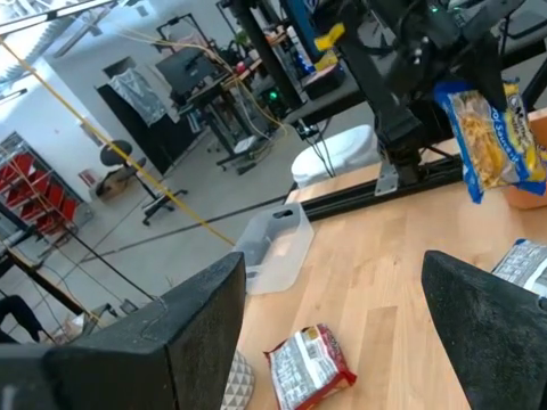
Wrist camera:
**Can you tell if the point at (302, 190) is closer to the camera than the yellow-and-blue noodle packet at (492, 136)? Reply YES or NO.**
NO

